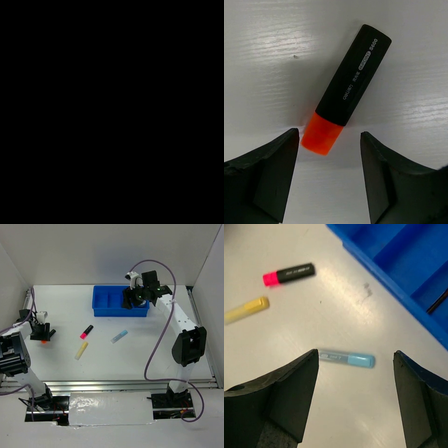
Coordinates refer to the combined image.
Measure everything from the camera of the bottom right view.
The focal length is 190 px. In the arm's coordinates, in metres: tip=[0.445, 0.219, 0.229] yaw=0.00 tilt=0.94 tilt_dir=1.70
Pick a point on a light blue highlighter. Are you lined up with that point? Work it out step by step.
Light blue highlighter: pixel (347, 358)
Where the gripper would land if lowered straight down: (379, 346)
Gap right in the picture ≈ -0.056 m
Gap up in the picture ≈ -0.023 m
Picture right, in the arm's axes = (cos(yaw), sin(yaw)) = (cos(0.00), sin(0.00)) = (1.000, 0.000)
Picture up, in the arm's axes = (-sin(yaw), cos(yaw)) = (0.000, 1.000)
Move = gap right × picture right + gap up × picture up = -0.056 × (1.000, 0.000) + (-0.023) × (0.000, 1.000) = (-0.056, -0.023) m
New position = tip + move = (0.445, 0.219) + (-0.056, -0.023) = (0.389, 0.196) m
Length of the move = √((-0.056)² + (-0.023)²) = 0.061 m
Lined up (within 0.02 m)? 0.061 ≥ 0.02, so no
